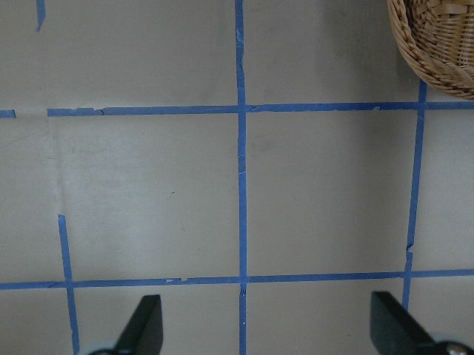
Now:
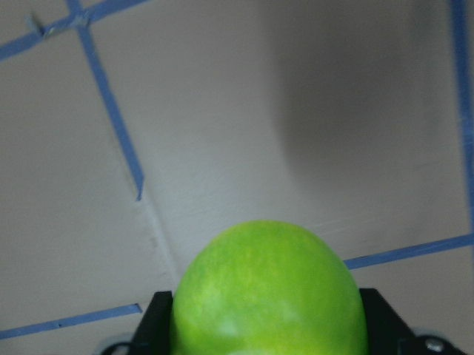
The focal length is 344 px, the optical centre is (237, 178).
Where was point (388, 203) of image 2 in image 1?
[263, 68]
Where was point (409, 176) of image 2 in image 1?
[279, 52]
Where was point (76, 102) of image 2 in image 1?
out of view
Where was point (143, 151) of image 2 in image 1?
out of view
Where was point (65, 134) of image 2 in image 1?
out of view
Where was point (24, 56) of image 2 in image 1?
out of view
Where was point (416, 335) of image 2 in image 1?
on the gripper
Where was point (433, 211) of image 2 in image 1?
[289, 82]
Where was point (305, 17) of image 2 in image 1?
out of view
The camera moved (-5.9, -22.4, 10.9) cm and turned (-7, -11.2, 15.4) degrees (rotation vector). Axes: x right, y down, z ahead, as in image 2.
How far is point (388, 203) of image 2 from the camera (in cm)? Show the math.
Same point in image 1: (263, 68)
Lens distortion: small
Without the rotation = (263, 68) rotated by (7, 11.2, -15.4) degrees = (296, 4)
Disparity in y = 4 - 203 = -199 px
Pixels from centre = 4 - 178 = -174 px
Depth = (focal length × move down - pixels from centre × move ahead) / disparity = (344 × (-22.4) - (-174) × 10.9) / (-199) = (-7705.6 - (-1896.6)) / (-199) = -5809 / (-199) = 29.2 cm
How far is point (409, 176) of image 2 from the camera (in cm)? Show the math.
Same point in image 1: (279, 52)
Lens distortion: small
Without the rotation = (279, 52) rotated by (7, 11.2, -15.4) degrees = (308, -20)
Disparity in y = -20 - 176 = -196 px
Pixels from centre = -20 - 178 = -198 px
Depth = (focal length × move down - pixels from centre × move ahead) / disparity = (344 × (-22.4) - (-198) × 10.9) / (-196) = (-7705.6 - (-2158.2)) / (-196) = -5547.4 / (-196) = 28.3 cm
